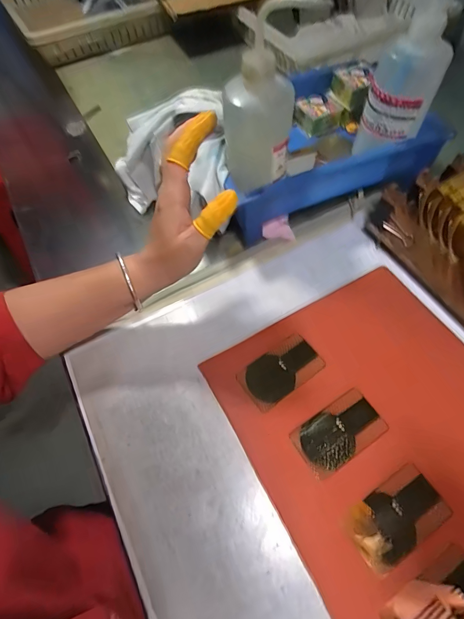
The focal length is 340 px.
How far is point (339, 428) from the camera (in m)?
0.320
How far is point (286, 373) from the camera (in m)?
0.353
